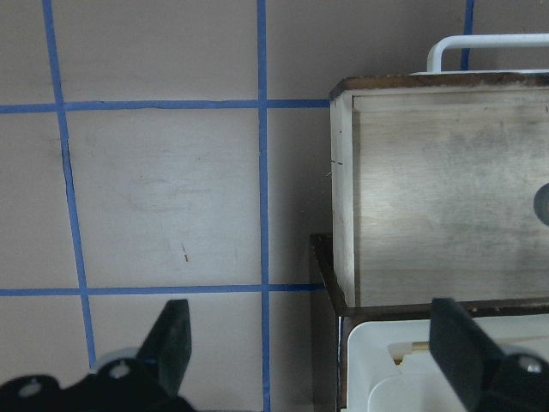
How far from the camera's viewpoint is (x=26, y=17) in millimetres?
440

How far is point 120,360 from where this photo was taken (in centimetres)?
10.1

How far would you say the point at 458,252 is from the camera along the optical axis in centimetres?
38.1

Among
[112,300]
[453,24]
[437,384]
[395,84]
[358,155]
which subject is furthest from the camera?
[112,300]

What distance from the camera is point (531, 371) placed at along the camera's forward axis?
0.09m

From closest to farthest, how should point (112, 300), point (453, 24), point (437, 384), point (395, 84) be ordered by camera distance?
point (437, 384) → point (395, 84) → point (453, 24) → point (112, 300)

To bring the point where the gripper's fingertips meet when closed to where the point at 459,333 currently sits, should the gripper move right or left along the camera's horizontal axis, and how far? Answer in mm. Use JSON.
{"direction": "right", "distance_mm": 41}

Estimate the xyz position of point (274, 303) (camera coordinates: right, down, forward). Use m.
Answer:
(-0.009, 0.128, 0.522)

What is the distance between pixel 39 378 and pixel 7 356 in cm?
55.4

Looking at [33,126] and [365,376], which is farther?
[33,126]

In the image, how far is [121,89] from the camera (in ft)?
1.51

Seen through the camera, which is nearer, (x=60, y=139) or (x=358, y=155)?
(x=358, y=155)

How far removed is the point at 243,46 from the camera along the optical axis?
1.485 ft

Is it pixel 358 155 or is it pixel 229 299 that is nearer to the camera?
pixel 358 155

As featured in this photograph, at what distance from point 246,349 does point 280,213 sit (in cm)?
19.3

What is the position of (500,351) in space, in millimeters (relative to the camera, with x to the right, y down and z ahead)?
(60, 40, 109)

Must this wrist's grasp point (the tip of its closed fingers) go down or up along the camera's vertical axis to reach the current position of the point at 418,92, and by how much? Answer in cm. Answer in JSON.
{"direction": "up", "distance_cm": 12.7}

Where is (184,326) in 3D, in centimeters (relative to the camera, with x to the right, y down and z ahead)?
(-3.3, 4.2, 13.7)

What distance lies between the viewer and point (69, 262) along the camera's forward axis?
50.3 centimetres

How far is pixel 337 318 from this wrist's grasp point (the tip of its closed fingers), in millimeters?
166

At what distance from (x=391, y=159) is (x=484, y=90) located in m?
0.09

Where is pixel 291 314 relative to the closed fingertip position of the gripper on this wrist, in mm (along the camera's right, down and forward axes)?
(1, 106, 367)

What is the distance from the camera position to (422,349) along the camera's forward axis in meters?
0.28

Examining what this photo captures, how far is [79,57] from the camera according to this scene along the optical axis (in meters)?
0.45

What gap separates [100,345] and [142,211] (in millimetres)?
194

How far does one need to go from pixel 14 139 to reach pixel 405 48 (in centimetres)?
46.6

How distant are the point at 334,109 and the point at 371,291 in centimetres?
17.6
